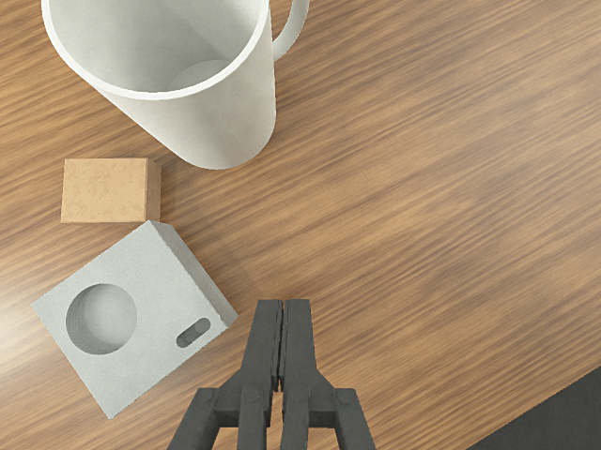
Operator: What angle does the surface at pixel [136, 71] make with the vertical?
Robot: Approximately 1°
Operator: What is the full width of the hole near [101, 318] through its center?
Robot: Approximately 3.9 cm
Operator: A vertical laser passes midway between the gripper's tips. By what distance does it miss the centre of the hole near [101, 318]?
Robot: Approximately 10.2 cm
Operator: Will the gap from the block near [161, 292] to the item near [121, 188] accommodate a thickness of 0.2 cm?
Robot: Yes
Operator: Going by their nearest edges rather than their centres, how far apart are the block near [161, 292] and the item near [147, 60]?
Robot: Approximately 4.4 cm
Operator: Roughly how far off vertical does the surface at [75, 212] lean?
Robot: Approximately 90°
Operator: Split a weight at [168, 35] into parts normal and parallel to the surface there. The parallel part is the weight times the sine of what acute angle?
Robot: Approximately 88°
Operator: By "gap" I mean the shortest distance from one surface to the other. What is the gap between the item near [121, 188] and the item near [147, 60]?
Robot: Approximately 1.3 cm
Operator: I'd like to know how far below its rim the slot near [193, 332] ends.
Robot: Approximately 1.2 cm
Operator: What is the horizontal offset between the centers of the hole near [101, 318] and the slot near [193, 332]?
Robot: Approximately 5.1 cm
